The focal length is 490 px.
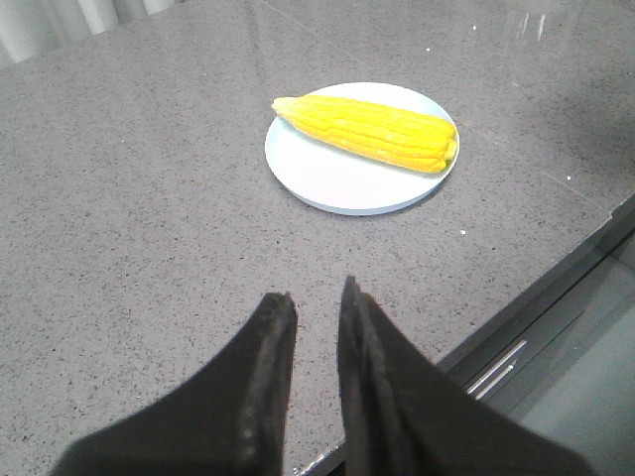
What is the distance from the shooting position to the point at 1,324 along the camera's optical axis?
14.77 inches

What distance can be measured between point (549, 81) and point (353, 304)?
1.678 feet

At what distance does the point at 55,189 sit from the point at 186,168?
0.125m

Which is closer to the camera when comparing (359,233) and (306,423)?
(306,423)

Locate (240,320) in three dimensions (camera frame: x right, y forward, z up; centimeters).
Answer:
(-5.8, 36.2, -7.8)

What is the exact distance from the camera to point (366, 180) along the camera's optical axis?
44.5cm

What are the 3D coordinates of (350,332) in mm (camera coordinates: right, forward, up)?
(8, 114, -27)

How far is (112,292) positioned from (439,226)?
270mm

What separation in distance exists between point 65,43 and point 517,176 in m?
0.618

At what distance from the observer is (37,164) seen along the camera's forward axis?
499 mm

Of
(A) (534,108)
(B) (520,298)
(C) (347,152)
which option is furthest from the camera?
(A) (534,108)

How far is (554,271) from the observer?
1.255 feet

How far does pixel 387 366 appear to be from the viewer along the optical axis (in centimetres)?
8.5

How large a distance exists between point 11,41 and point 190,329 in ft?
1.656

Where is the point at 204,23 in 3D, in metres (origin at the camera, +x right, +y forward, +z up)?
(-0.158, 0.680, 0.268)

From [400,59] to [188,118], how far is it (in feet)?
0.849

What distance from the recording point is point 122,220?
1.438 ft

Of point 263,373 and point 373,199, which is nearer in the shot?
point 263,373

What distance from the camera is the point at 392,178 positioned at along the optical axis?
444 millimetres

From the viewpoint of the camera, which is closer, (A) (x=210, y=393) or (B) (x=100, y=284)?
(A) (x=210, y=393)

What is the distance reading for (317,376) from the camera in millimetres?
331

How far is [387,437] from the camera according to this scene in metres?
0.075

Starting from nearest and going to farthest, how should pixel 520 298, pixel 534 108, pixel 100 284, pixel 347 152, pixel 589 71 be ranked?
pixel 520 298 → pixel 100 284 → pixel 347 152 → pixel 534 108 → pixel 589 71
